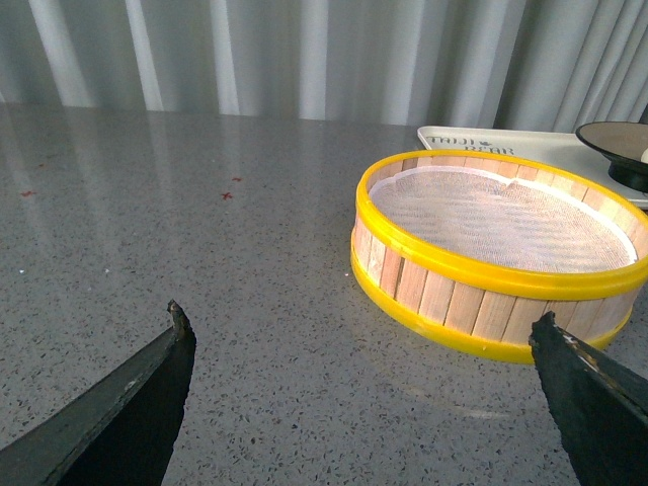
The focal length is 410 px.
<question>Looking at this photo, is point (161, 245) farther from the camera than point (187, 440)?</question>
<answer>yes</answer>
<question>Give the depth of point (481, 343) relative to the camera. In centimeters, please.</question>
<answer>25.3 centimetres</answer>
<question>which of point (502, 210) and point (221, 159) does the camera see from farther away</question>
<answer>point (221, 159)</answer>
<question>I'd like the distance from the camera to point (271, 223). In centimeters, please.</question>
<answer>40.2 centimetres</answer>
